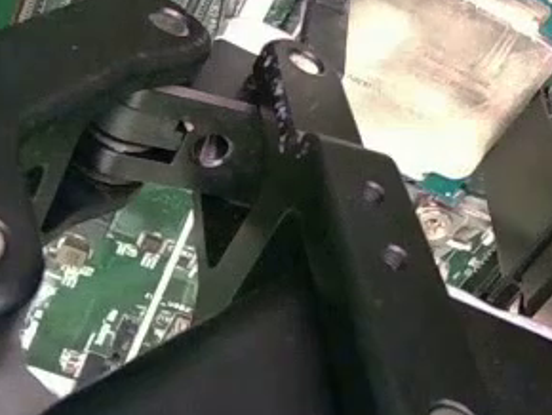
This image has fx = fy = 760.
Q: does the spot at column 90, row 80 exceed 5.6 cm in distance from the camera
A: Yep
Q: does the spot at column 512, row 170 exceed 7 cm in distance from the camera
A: Yep
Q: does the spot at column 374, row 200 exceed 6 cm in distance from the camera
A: Yep
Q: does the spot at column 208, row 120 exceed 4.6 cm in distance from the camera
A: Yep
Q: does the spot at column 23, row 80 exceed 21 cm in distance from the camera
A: Nope
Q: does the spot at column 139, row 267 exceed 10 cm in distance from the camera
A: Yep
